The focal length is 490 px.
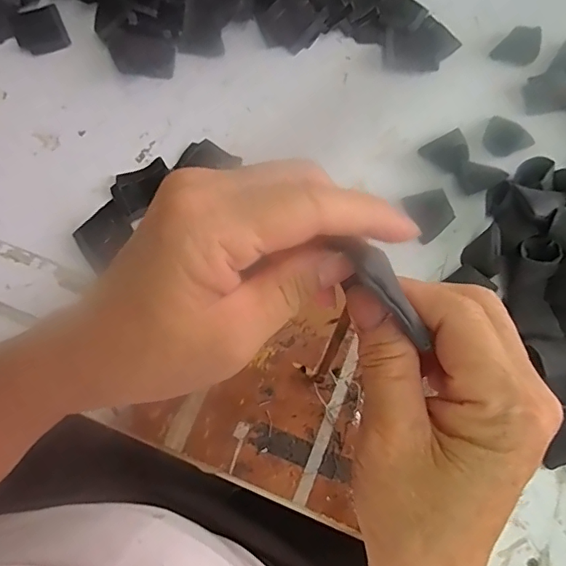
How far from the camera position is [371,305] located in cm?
17.6

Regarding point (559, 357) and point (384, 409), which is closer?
point (384, 409)

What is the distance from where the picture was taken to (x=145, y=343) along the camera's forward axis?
5.92 inches

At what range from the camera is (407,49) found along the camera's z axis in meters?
0.48

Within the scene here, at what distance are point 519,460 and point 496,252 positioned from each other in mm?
279

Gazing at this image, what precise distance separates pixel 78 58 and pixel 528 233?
1.449 feet

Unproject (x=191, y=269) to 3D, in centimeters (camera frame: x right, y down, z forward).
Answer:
(-2.7, -0.4, 14.3)

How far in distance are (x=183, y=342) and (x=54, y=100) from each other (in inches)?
16.12

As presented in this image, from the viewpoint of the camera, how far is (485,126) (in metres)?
0.46

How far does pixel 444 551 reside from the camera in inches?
5.98

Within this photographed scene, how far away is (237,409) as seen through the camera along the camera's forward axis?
36.9 cm

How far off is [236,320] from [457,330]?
72 mm

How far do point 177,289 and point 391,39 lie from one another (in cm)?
44.2

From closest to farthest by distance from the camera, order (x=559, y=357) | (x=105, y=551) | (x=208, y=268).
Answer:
(x=208, y=268)
(x=105, y=551)
(x=559, y=357)

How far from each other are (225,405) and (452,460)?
9.54 inches

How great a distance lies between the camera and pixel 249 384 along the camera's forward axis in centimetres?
37.3

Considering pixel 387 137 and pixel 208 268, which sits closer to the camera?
pixel 208 268

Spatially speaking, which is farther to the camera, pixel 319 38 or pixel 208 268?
pixel 319 38

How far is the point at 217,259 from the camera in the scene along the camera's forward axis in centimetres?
14.3

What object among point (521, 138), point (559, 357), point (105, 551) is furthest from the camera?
point (521, 138)

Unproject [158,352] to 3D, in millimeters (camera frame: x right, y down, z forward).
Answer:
(-38, 22, 152)

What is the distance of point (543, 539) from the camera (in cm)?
35.5

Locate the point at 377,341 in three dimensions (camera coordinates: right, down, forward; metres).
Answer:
(0.033, 0.021, 0.173)
